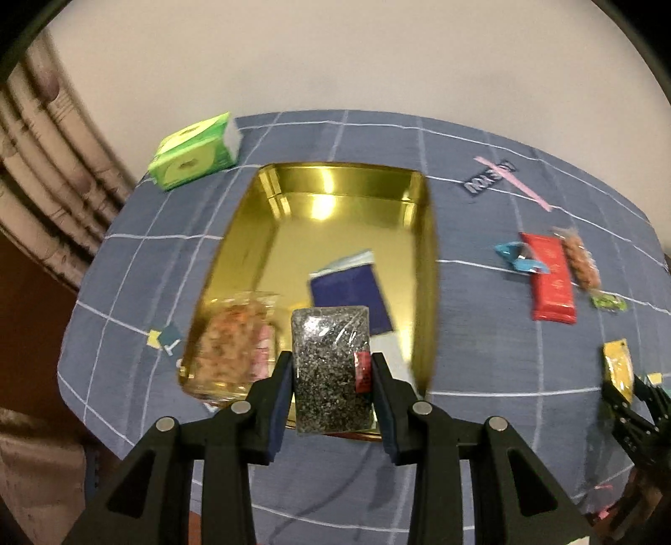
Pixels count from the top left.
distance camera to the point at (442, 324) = 20.8 cm.
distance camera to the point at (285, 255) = 25.1 cm.
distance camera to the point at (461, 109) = 31.8 cm.
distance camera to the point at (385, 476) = 15.8 cm.
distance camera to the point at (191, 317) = 22.9 cm.
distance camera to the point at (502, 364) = 18.5 cm.
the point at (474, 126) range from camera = 33.5 cm.
